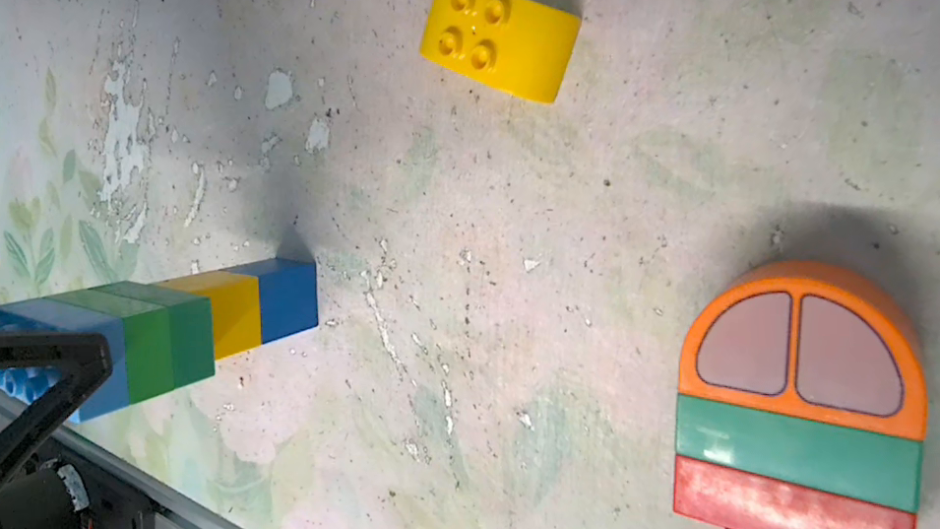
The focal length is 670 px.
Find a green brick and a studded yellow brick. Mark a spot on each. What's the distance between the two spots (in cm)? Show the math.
Green brick: pixel (857, 464), depth ≈ 18.0 cm
Studded yellow brick: pixel (497, 36), depth ≈ 24.7 cm
Gap in the image plane ≈ 15.4 cm
Depth gap = 24.7 − 18.0 = 6.7 cm
Total distance = √(gap in the image plane² + depth gap²) = √(15.4² + 6.7²) = 16.8 cm
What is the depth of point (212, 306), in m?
0.285
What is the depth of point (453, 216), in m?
0.289
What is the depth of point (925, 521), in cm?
19.9
